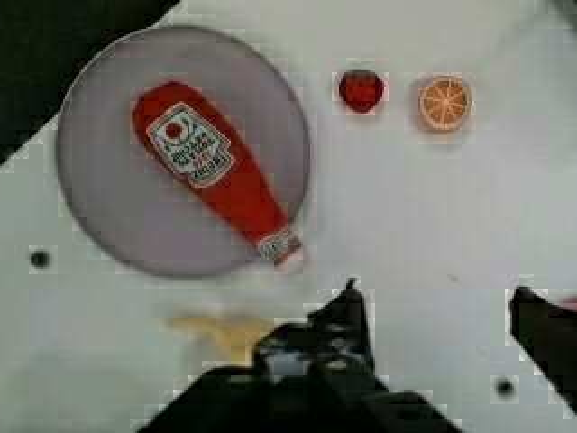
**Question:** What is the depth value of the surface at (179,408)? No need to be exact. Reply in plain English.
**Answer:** The surface at (179,408) sits 98 mm from the camera.

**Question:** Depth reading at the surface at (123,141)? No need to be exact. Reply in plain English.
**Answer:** The surface at (123,141) has a depth from the camera of 533 mm.

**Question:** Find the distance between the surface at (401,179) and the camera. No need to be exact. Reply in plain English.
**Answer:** The picture puts the surface at (401,179) at a depth of 537 mm.

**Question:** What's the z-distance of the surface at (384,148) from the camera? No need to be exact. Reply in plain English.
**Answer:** The surface at (384,148) sits 537 mm from the camera.

